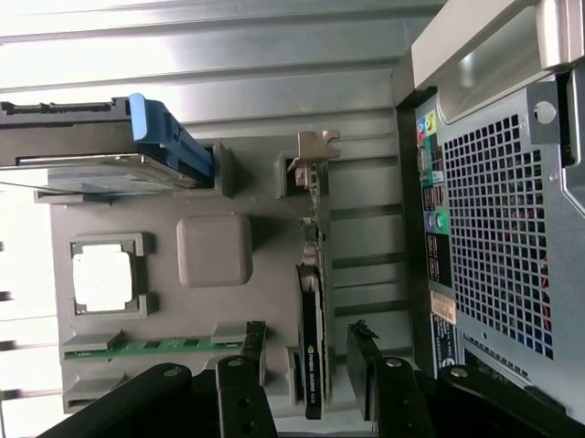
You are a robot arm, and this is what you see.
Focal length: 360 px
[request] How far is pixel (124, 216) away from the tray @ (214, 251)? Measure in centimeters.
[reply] Approx. 16.7 centimetres
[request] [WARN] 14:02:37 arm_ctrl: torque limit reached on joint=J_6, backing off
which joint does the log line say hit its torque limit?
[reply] The log says joint J_6 hit its torque limit.
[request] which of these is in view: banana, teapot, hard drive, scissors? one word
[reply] neither
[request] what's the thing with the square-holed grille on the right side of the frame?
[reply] a computer case
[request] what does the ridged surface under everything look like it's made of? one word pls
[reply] metal
